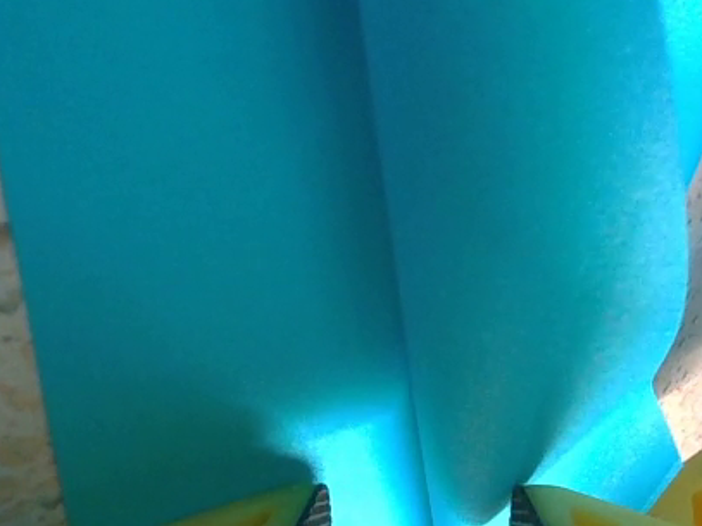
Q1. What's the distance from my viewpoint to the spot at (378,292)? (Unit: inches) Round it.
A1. 3 in

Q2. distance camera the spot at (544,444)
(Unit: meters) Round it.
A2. 0.10 m

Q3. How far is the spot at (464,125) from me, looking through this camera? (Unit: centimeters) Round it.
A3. 7 cm

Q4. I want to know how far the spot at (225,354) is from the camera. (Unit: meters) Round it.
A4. 0.07 m

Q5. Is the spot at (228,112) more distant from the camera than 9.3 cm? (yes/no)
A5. no

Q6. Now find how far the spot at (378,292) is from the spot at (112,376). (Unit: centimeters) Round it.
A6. 3 cm

